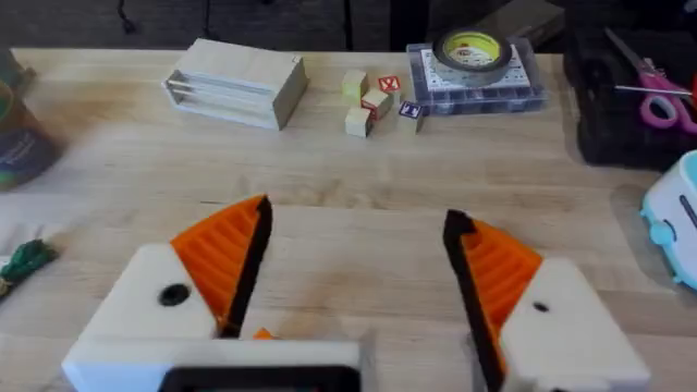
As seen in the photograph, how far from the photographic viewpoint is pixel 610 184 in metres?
0.512

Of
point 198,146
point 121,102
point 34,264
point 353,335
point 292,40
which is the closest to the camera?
point 353,335

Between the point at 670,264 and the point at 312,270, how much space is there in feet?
1.337

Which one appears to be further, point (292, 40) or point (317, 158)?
point (292, 40)

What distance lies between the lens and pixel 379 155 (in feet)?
1.830

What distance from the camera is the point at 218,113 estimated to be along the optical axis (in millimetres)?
610

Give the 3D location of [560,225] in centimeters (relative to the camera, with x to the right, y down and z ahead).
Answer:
(25.1, 4.4, 48.3)

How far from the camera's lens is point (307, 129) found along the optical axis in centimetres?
59.3

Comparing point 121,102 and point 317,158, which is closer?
point 317,158

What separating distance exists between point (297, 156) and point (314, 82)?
0.508 ft

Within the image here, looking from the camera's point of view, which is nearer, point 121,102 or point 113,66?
point 121,102

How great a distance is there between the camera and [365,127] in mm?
559

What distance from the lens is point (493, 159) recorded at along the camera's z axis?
544 mm

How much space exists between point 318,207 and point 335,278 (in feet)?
0.327

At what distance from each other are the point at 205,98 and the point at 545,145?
508 mm

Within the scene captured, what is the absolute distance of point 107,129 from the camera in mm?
614

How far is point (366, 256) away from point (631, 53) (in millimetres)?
460

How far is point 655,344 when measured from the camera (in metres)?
0.404

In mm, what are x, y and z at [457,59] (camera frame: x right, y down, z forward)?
(156, -196, 595)

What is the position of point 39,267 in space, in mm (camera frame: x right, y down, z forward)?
(-383, 95, 486)

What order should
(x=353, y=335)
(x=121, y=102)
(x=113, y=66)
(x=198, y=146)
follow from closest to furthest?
(x=353, y=335) < (x=198, y=146) < (x=121, y=102) < (x=113, y=66)

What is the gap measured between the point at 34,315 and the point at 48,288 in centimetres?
3.2

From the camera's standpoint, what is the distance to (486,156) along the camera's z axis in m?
0.547
